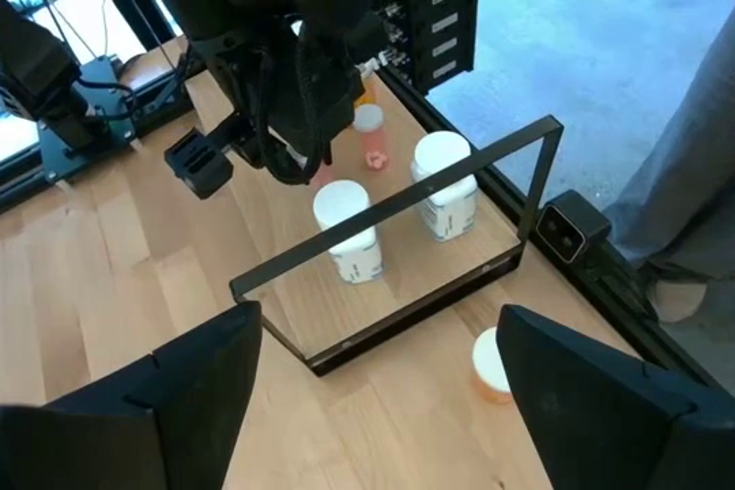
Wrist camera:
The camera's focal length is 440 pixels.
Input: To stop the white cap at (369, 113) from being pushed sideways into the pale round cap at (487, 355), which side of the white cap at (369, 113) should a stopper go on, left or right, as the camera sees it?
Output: right
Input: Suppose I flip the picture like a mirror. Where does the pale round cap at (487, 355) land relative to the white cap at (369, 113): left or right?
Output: left
